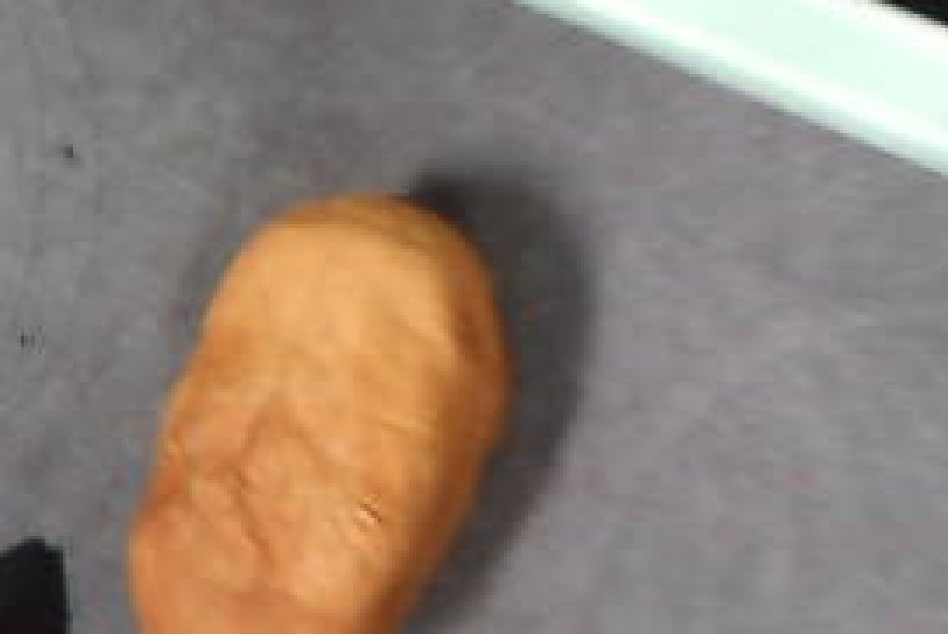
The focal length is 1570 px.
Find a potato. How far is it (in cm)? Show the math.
Location: (323, 457)
Edges: (169, 396), (464, 524)
Size in the image = sqrt((464 - 169)^2 + (524 - 396)^2) = 322 px
Physical size ≈ 5.6 cm
Depth = focal length * physical size / size in the image = 1570 * 5.6 / 322 = 27.3 cm
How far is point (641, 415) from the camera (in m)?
0.30
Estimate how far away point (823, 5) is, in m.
0.24
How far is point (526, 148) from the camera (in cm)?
31.0
